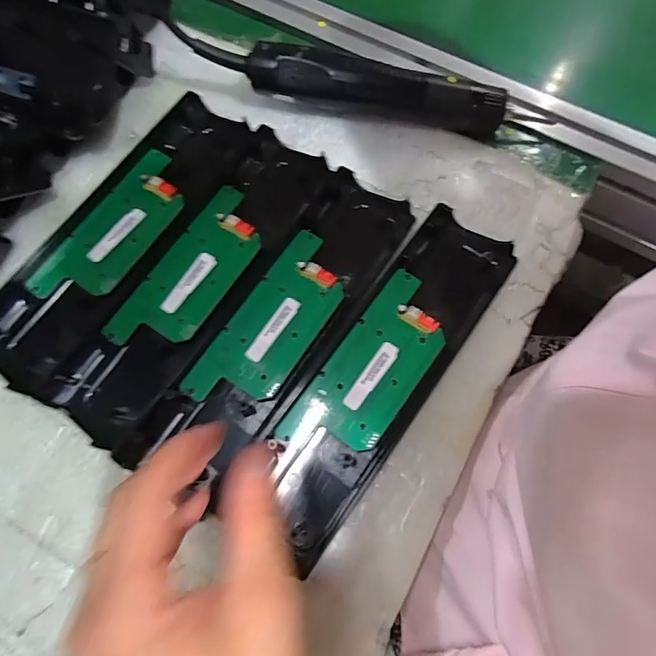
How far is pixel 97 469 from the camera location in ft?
0.896

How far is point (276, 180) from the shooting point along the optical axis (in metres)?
0.324

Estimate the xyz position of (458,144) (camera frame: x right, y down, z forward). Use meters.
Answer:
(0.103, -0.146, 0.338)

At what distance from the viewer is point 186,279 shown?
0.974 ft

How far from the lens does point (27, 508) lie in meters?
0.265

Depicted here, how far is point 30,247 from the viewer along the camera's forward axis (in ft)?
1.056

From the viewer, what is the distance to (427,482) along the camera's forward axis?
263mm

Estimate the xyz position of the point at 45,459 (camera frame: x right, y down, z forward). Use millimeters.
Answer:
(-182, 85, 274)

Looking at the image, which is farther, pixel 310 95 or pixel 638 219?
pixel 638 219

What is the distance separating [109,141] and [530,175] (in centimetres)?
34.2

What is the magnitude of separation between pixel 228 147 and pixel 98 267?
0.439 feet

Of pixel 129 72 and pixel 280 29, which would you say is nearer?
pixel 129 72

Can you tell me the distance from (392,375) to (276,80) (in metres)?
0.237

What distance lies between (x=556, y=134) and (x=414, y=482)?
29.8 centimetres

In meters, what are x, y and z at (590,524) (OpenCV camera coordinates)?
(0.092, 0.068, 0.148)

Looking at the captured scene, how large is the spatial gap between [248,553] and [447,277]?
0.707 feet

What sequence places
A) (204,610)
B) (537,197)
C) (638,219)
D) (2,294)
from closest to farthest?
(204,610)
(2,294)
(537,197)
(638,219)

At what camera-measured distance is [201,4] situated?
41.5cm

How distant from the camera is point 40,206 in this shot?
331 mm

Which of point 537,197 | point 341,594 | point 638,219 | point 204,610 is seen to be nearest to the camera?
point 204,610

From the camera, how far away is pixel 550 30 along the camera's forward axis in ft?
2.692

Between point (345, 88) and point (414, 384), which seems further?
point (345, 88)

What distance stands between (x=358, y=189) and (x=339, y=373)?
14.1 centimetres
